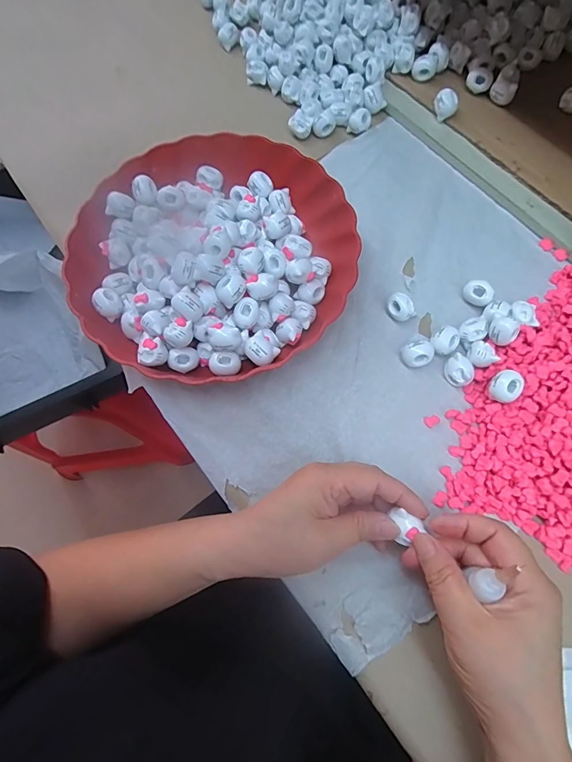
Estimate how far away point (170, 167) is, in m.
0.321
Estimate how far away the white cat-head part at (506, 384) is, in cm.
30.7
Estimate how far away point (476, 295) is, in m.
0.345
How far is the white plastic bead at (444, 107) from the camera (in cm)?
41.3
